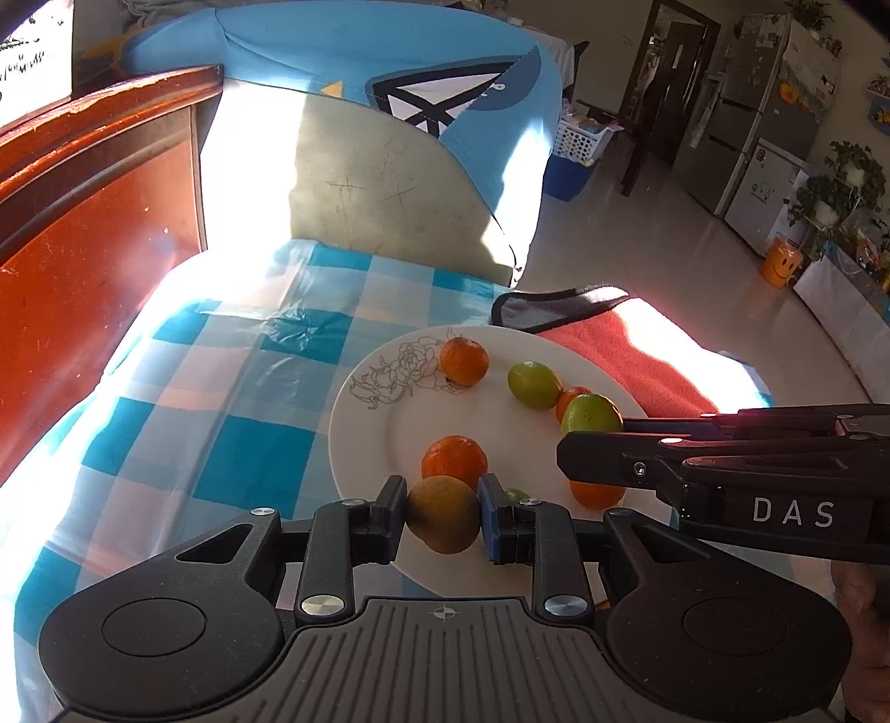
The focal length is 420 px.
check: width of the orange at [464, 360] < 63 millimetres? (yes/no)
Yes.
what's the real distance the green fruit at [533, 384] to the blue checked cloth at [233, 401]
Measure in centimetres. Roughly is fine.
18 centimetres.
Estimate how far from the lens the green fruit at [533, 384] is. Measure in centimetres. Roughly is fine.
25 centimetres.
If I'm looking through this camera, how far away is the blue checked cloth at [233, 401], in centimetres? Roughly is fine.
23 centimetres.
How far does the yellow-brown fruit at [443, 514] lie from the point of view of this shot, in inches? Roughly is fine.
5 inches.
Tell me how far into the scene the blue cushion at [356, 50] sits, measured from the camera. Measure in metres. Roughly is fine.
0.24 metres.
